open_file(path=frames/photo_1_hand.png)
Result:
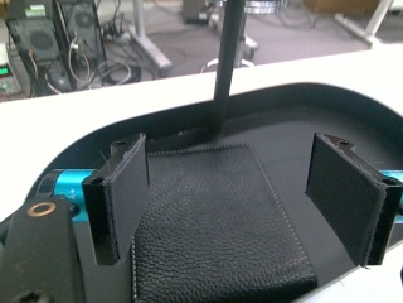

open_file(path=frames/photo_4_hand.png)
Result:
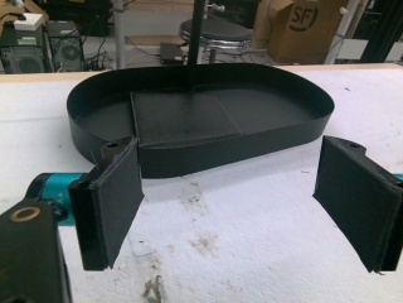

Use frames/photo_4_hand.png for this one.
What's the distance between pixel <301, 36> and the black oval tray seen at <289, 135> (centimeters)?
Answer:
Approx. 257.8 cm
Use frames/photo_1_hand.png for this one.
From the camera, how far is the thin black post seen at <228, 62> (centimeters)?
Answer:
Approx. 19.5 cm
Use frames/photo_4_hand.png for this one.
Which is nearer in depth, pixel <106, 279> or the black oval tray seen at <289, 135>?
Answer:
Pixel <106, 279>
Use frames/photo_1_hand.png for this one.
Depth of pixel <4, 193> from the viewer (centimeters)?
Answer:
Approx. 19.3 cm
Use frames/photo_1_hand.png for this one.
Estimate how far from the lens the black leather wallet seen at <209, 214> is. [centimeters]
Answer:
Approx. 18.0 cm
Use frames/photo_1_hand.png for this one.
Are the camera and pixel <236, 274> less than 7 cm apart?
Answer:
No
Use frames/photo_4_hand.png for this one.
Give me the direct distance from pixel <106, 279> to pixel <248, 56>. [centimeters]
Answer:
Approx. 269.0 cm
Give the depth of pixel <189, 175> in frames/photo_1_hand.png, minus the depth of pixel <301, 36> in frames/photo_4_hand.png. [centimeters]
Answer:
-227.3 cm
